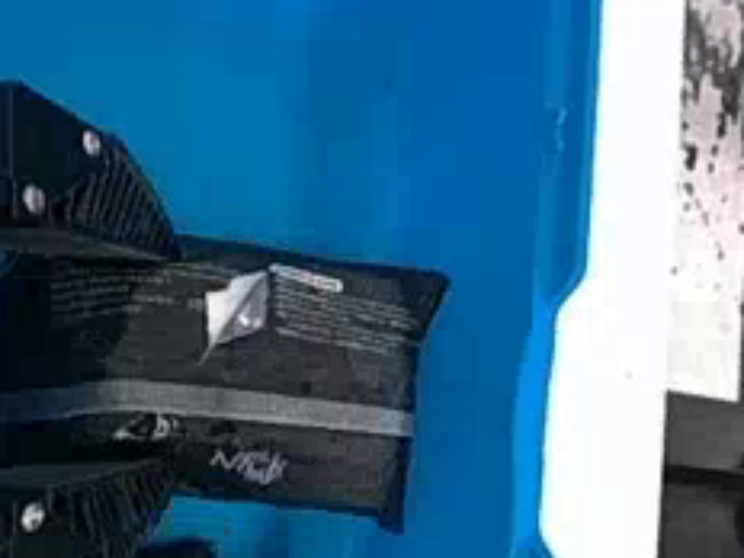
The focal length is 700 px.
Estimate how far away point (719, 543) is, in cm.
195.6
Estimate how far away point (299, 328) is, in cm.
19.6
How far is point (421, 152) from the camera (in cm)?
25.1
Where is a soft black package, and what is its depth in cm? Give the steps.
Location: (222, 360)
Opposite edges: (190, 488), (231, 244)
Size in the image = √((231 - 190)² + (488 - 244)²) = 247 px
Physical size ≈ 6.5 cm
Depth = focal length × physical size / size in the image = 700 × 6.5 / 247 = 18.4 cm
